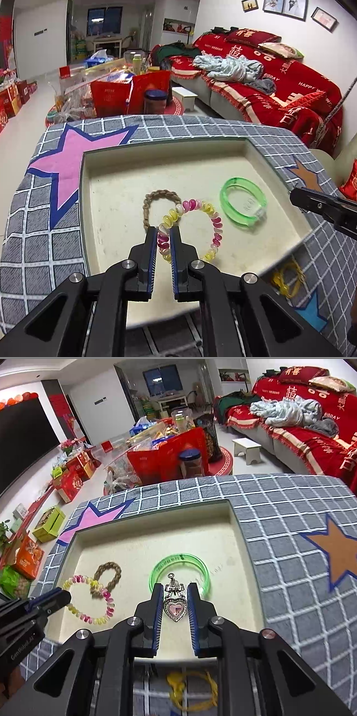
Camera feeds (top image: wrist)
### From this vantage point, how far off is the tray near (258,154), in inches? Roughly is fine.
11 inches

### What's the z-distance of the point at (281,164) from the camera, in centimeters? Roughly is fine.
34 centimeters

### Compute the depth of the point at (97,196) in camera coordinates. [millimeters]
199 millimeters

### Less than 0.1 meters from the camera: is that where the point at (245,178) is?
nope

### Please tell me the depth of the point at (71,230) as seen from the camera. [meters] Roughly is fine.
0.16 meters

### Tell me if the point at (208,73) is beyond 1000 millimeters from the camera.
yep

